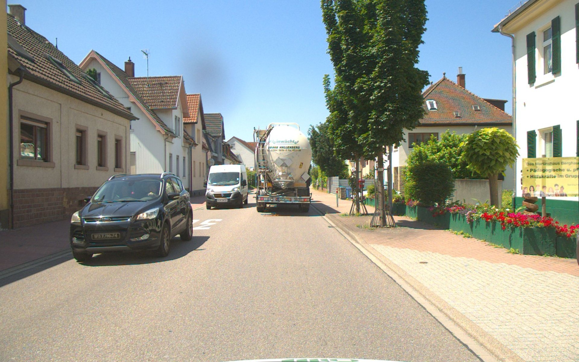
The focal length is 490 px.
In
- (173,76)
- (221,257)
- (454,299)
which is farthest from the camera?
(173,76)

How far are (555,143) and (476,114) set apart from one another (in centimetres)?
2711

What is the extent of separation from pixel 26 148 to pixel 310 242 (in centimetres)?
1201

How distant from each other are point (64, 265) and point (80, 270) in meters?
1.01

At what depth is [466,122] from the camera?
1636 inches

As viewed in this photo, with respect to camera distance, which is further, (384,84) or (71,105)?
(71,105)

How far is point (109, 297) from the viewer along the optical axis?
6.56 meters

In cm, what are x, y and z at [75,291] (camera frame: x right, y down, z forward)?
(-310, 153, 690)

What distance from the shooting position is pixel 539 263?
8184 mm

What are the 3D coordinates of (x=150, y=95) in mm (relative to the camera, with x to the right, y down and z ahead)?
(-10713, -5836, 36276)

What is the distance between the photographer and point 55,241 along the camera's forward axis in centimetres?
1254

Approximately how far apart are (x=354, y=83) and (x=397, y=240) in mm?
4911

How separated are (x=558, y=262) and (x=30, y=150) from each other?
679 inches

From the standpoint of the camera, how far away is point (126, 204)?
9.98 meters

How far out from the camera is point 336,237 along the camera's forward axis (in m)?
13.0

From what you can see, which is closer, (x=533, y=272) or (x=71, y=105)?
(x=533, y=272)

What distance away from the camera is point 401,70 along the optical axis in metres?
13.0

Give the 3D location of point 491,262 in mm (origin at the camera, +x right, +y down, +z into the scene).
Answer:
(3386, 1384, 8362)

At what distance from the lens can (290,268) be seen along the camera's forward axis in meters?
8.40

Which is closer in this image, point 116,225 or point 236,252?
point 116,225

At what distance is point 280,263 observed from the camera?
29.0 feet

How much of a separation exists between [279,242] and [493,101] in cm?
3905

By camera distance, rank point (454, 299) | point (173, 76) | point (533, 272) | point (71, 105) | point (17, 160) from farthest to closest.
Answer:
point (173, 76), point (71, 105), point (17, 160), point (533, 272), point (454, 299)
